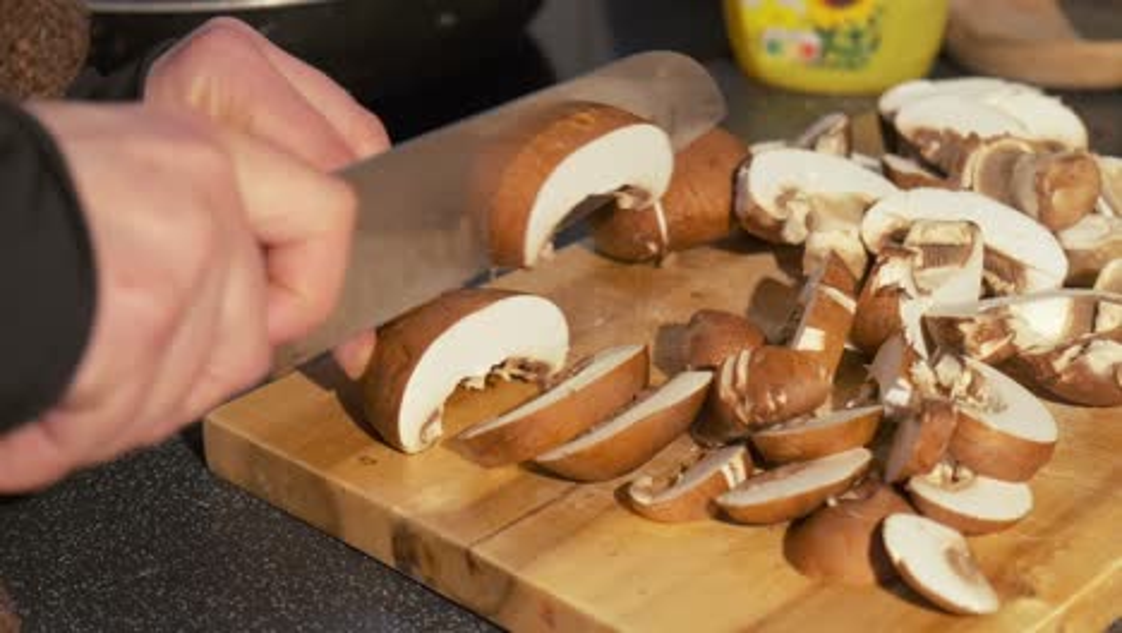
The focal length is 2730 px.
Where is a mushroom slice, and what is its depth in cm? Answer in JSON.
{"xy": [454, 358], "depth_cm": 80.5}
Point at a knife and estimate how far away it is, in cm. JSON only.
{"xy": [451, 209], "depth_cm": 79.4}
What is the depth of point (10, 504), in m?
0.815
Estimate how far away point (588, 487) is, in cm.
79.0
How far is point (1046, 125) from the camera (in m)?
0.976
